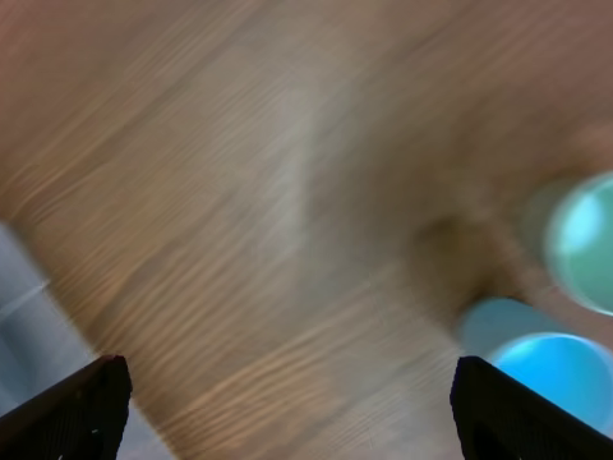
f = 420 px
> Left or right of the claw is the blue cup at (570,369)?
right
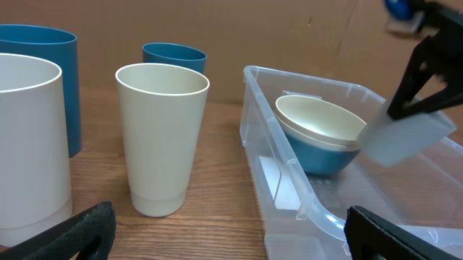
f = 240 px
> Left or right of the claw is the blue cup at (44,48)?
left
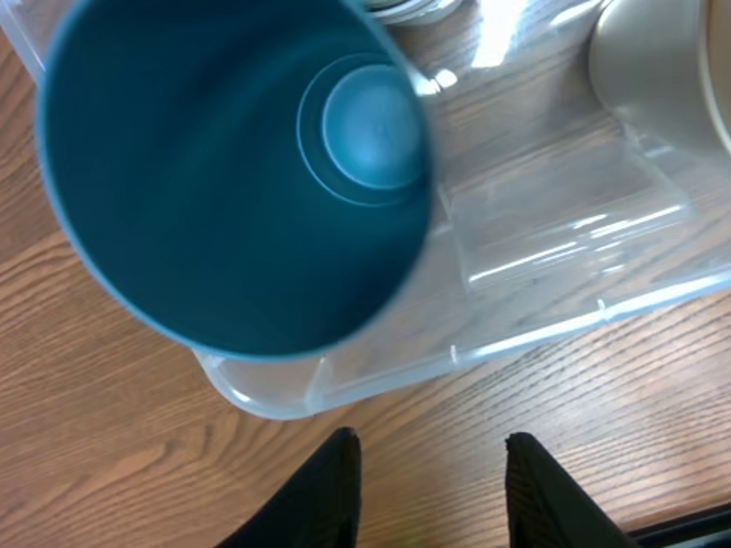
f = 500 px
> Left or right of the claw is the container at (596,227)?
right
